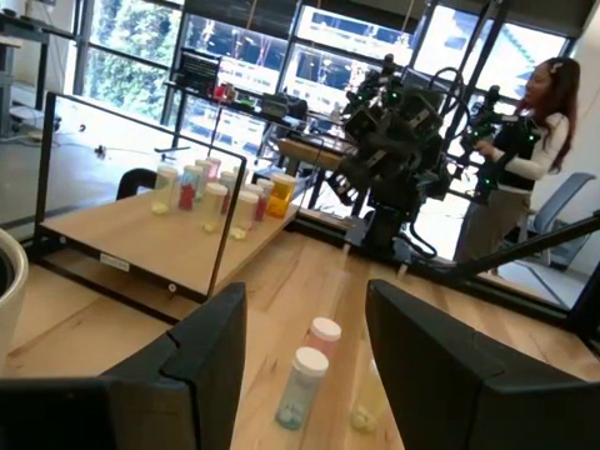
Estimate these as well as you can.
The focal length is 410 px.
Measured from the camera, pixel (x=243, y=79) is 3.7 metres away.
From the viewpoint of this photo, pixel (x=571, y=285) is 4.1 metres away.
Seen from the camera, pixel (x=588, y=173) lies at a depth of 3.7 metres.
Of pixel (x=239, y=95) and pixel (x=421, y=321), the camera is farther from pixel (x=239, y=95).
